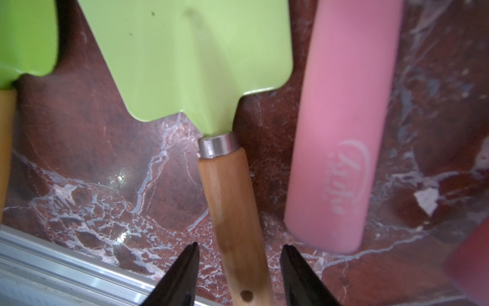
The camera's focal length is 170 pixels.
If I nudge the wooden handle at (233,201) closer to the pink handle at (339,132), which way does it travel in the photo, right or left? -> right
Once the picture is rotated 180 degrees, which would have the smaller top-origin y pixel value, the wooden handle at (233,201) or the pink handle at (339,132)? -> the wooden handle
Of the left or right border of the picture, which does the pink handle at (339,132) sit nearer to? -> right
